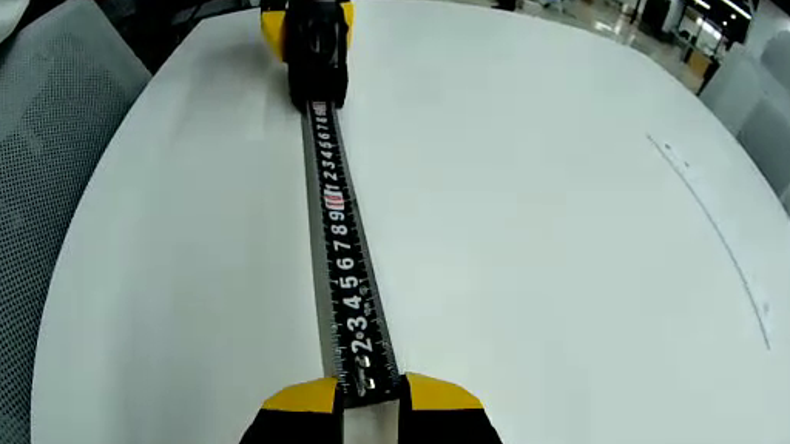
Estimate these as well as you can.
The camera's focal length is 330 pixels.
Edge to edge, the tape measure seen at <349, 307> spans 1 in.
